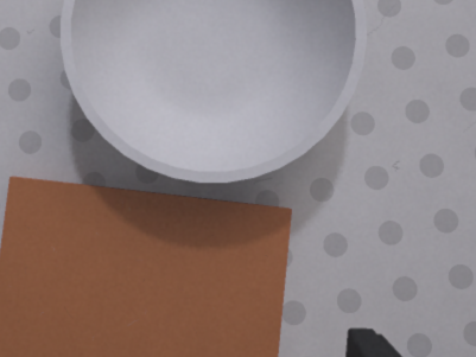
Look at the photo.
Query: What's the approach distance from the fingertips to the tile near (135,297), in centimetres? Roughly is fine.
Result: 4 cm.
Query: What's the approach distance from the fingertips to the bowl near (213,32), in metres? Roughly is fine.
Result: Still 0.06 m.
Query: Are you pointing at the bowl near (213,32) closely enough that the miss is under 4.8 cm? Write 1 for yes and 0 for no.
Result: 0
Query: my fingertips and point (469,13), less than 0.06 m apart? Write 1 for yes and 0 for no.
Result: 0
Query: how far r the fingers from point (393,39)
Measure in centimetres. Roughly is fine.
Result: Point (393,39) is 12 cm away.
